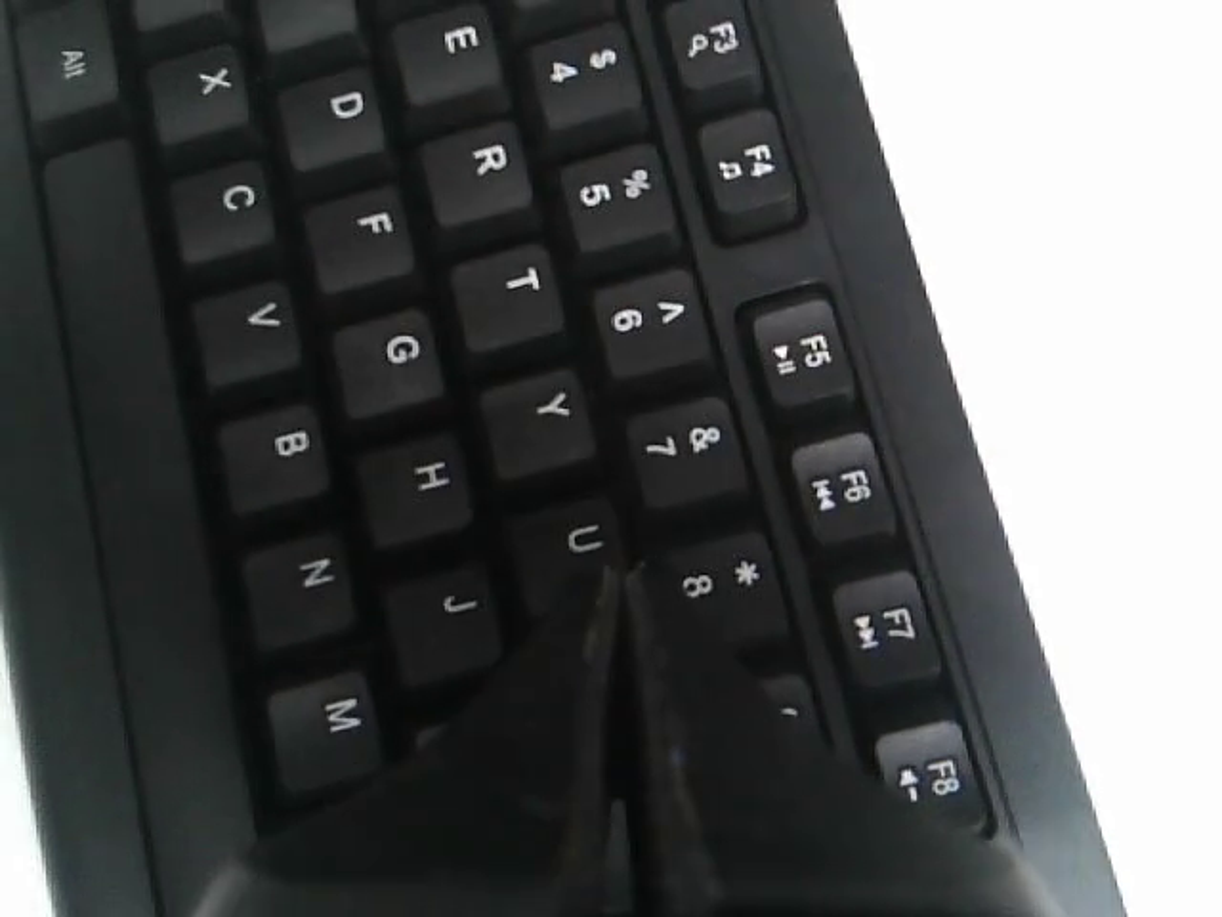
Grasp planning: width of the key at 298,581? about 15 millimetres
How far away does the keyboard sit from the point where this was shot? about 137 millimetres
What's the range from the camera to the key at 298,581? about 131 millimetres
